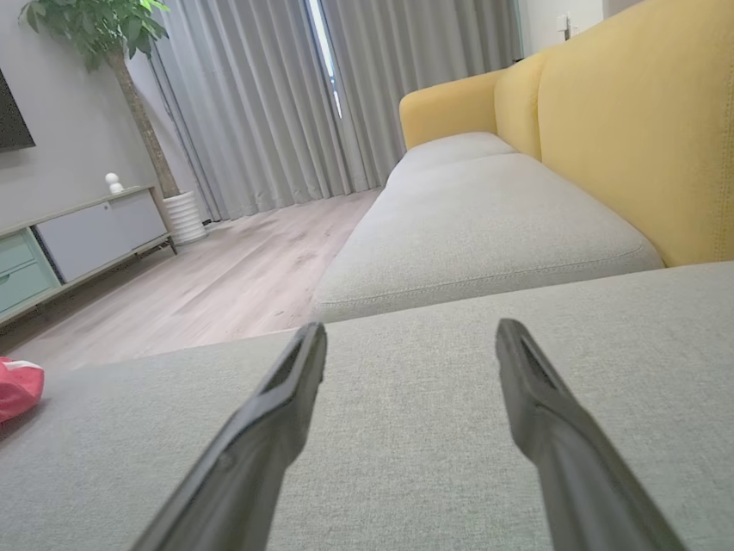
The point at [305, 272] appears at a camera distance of 1.99m.
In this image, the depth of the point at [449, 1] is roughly 3.26m.
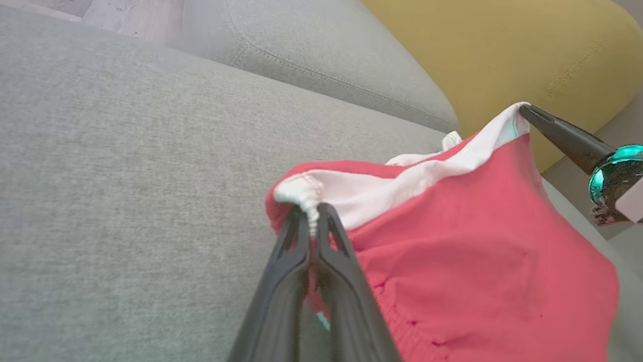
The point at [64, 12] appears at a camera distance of 0.80m.
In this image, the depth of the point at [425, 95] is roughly 0.62m.
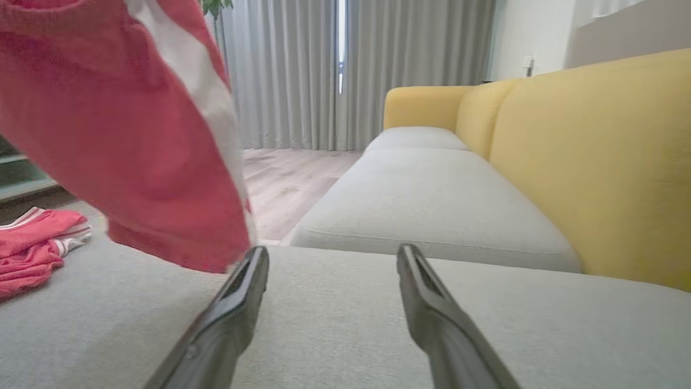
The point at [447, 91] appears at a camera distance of 2.69m.
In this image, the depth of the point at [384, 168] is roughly 1.09m.
